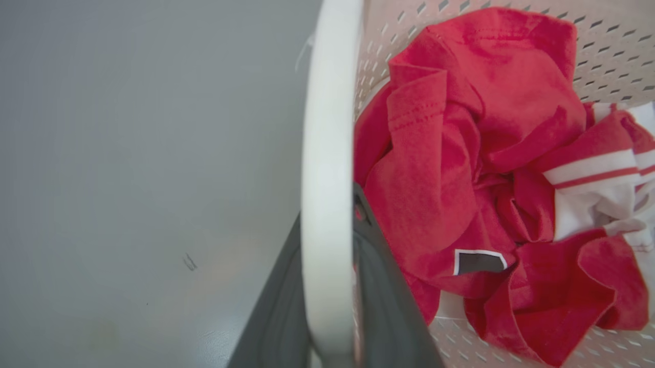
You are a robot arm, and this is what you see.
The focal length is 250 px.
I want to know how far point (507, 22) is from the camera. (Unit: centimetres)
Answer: approx. 12.7 centimetres
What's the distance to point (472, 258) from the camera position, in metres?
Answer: approx. 0.140 metres
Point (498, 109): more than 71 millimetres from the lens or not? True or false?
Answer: true
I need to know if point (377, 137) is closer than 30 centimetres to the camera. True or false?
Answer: true
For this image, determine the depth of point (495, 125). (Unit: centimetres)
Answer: approx. 11.6 centimetres
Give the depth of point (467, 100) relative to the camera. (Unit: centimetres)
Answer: approx. 10.7 centimetres
